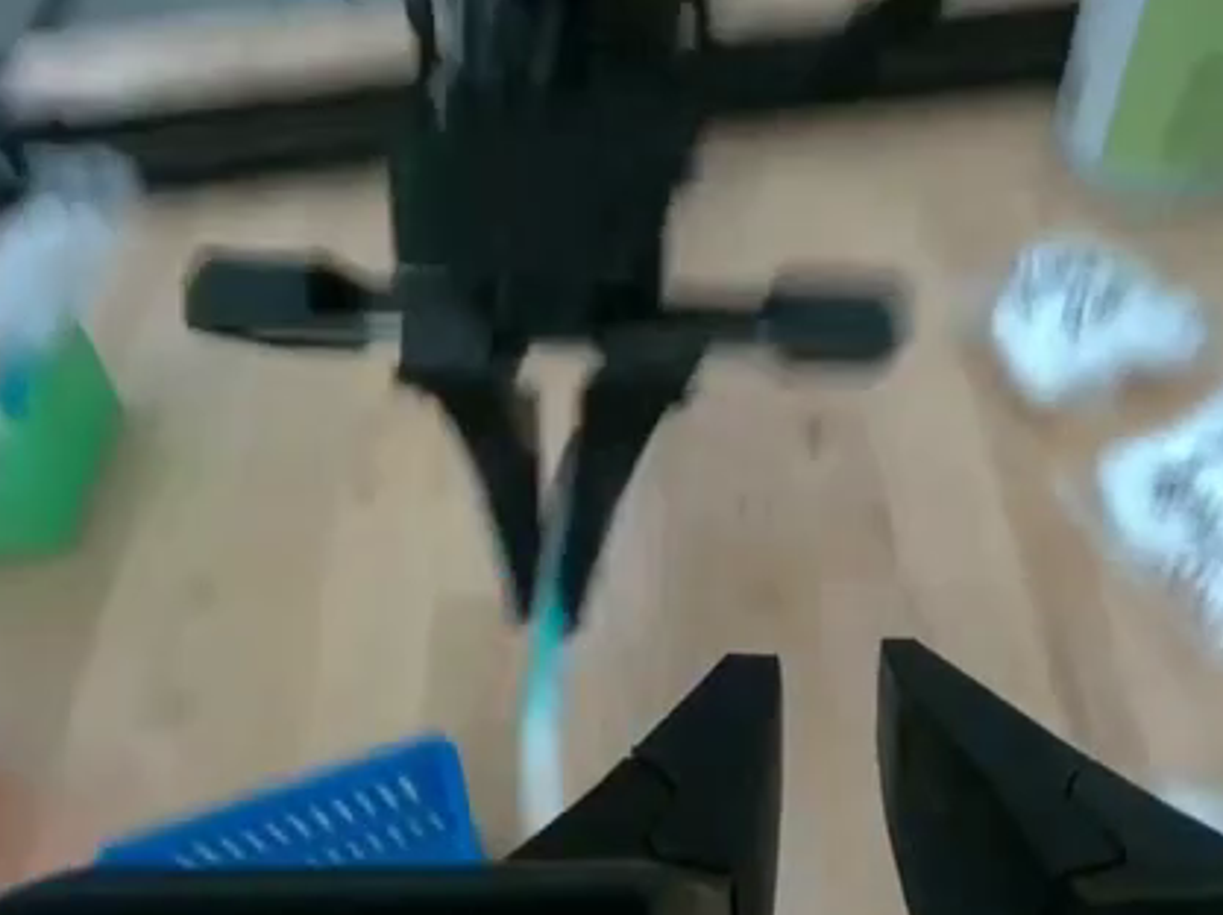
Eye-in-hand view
Prompt: Is the small silvery packet at pixel (1095,324) lost if only the left half of the frame is kept?
Response: yes

Prompt: If the robot grabbed at the view's centre and missed the green tray at pixel (7,520), which way should the next attempt move, right or left?
Response: left

Prompt: If the photo were mistakenly rotated 180 degrees and then flipped left-to-right, which side of centre would the small silvery packet at pixel (1095,324) be on, left or right?
Response: right

